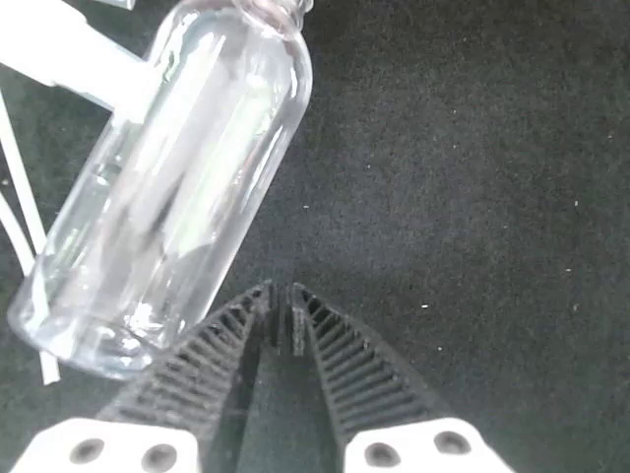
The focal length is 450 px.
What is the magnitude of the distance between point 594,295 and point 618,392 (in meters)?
0.03

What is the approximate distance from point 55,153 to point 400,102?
110 mm

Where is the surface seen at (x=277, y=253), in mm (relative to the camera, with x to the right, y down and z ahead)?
(-11, 7, 144)

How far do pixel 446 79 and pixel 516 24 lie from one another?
31mm

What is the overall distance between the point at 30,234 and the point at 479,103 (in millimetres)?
149

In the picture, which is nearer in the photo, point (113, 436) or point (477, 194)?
point (113, 436)

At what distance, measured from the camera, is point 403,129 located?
0.484ft

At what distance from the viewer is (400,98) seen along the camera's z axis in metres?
0.15

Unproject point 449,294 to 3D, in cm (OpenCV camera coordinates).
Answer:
(4.6, 2.1, 14.8)

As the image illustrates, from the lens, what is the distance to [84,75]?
136 mm

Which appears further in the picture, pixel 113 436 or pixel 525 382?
pixel 525 382

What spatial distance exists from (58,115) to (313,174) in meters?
0.08

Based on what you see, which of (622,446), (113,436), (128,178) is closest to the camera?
(113,436)

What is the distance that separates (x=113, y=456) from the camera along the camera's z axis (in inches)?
2.92

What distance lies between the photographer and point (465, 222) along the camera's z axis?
0.15 meters

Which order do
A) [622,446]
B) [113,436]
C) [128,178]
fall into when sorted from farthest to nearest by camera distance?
[622,446] → [128,178] → [113,436]

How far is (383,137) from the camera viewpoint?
14.7 cm

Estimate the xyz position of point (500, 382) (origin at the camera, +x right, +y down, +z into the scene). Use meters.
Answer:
(0.063, 0.050, 0.149)

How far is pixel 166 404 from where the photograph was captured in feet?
0.29

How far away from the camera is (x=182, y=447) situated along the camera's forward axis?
0.08 meters

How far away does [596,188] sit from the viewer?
0.493 feet

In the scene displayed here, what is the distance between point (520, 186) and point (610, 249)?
3.7 cm
